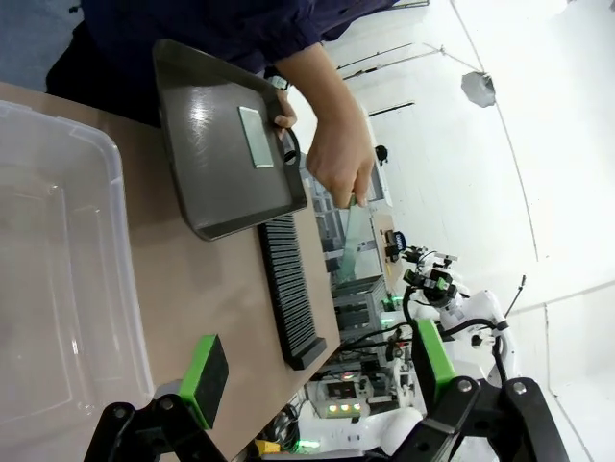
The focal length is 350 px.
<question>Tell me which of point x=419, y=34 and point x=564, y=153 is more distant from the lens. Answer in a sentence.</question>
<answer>In terms of distance to the camera, between point x=419, y=34 and point x=564, y=153 the larger belongs to point x=419, y=34.</answer>
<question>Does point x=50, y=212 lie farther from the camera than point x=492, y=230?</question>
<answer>Nope</answer>
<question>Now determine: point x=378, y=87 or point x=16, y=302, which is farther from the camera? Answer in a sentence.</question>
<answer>Measured from the camera, the farther of point x=378, y=87 and point x=16, y=302 is point x=378, y=87.</answer>
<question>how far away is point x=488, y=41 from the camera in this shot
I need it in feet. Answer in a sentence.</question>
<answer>Along the camera's viewing axis, point x=488, y=41 is 12.2 feet out.</answer>
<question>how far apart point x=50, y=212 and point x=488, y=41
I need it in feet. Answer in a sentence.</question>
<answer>Point x=488, y=41 lies at a distance from point x=50, y=212 of about 16.6 feet.</answer>
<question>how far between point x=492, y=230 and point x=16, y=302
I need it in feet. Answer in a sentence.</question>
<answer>A straight line from point x=492, y=230 to point x=16, y=302 would be 14.9 feet long.</answer>
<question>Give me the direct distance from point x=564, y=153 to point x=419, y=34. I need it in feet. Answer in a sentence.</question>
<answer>Going straight from point x=564, y=153 to point x=419, y=34 covers 8.3 feet.</answer>
